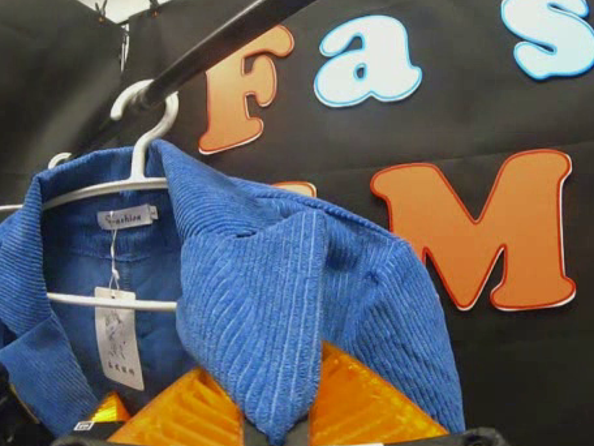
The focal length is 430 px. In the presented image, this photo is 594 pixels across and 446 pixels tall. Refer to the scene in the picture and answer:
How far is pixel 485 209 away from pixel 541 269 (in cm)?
17.0

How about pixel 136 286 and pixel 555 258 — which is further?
pixel 555 258

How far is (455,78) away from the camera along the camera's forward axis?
757 millimetres

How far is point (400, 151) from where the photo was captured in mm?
802

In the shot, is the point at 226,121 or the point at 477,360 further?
the point at 226,121

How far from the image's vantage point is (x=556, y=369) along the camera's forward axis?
2.151 feet

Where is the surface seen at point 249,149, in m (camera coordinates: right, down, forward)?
(-0.112, -0.196, 0.968)

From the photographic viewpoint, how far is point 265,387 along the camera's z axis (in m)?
0.110

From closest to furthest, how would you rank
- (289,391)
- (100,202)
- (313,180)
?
(289,391) → (100,202) → (313,180)

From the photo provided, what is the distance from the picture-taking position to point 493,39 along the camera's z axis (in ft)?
2.363

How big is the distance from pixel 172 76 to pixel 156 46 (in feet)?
3.167

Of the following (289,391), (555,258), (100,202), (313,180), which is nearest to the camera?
(289,391)

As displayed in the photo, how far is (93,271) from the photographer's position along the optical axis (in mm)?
355

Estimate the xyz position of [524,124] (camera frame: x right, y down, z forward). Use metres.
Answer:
(0.437, -0.191, 0.691)

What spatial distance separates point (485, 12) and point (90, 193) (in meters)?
0.857

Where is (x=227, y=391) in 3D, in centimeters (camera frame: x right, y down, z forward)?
(-1.9, 5.7, 11.2)

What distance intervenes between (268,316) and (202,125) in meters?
0.982

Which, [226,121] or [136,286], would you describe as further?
[226,121]

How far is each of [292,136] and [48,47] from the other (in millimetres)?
809

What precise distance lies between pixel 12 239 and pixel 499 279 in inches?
29.42

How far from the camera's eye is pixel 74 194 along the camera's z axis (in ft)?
1.127

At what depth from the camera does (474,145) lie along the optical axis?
0.736 m

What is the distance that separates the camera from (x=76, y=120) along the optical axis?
1.070 meters
